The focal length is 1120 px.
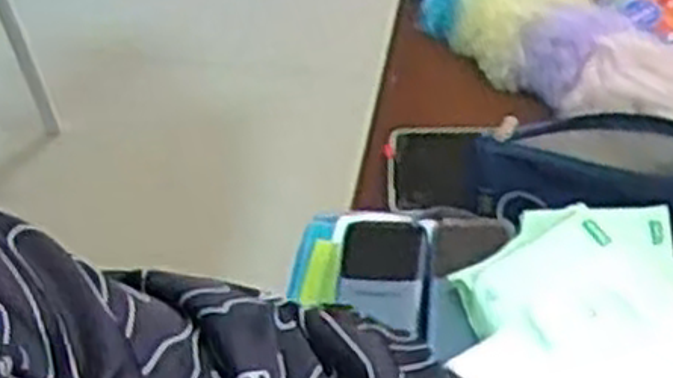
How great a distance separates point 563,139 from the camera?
744 mm

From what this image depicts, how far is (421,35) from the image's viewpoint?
0.951m

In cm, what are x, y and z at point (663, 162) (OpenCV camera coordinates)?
(21.5, -1.7, 73.0)

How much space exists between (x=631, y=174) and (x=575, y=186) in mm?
37

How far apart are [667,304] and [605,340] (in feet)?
0.128

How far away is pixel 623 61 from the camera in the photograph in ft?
2.628

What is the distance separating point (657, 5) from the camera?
873 millimetres

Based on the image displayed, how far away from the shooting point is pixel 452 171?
80.4cm

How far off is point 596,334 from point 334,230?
0.714ft

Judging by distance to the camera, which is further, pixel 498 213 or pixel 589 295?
pixel 498 213

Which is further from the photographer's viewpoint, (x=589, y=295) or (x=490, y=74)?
(x=490, y=74)

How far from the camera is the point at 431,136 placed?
33.91 inches

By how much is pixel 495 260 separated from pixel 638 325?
0.305 ft

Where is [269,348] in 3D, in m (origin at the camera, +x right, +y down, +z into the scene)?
(-0.017, 0.042, 0.300)

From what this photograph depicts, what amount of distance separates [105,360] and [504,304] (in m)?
0.393

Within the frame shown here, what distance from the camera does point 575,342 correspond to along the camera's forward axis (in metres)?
0.617

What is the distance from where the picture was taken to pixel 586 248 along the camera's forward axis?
0.635 m

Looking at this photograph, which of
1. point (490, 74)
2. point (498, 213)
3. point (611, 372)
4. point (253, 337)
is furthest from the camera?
point (490, 74)

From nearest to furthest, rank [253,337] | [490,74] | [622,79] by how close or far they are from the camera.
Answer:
[253,337]
[622,79]
[490,74]

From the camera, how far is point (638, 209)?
705mm

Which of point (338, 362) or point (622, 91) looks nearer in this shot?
point (338, 362)

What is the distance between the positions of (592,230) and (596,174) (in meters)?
0.085

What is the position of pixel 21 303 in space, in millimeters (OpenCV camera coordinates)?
(-72, 26, 263)
